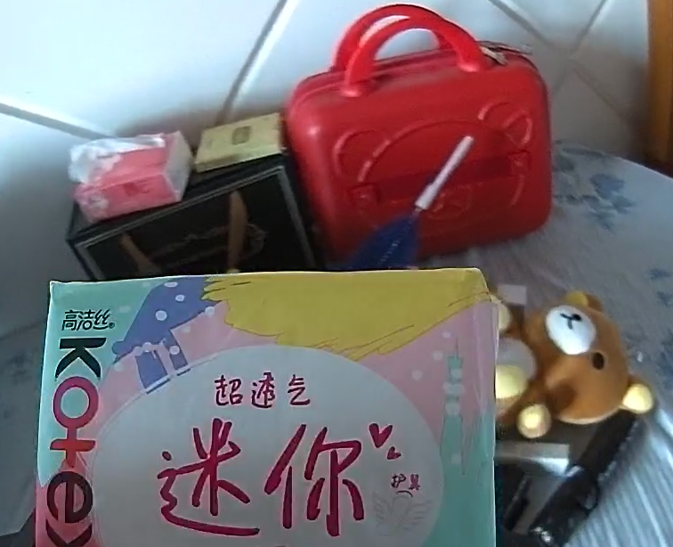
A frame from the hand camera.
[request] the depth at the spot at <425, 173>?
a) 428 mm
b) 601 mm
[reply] b
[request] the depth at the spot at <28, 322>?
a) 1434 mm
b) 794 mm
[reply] b
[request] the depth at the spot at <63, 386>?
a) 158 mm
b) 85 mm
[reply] b
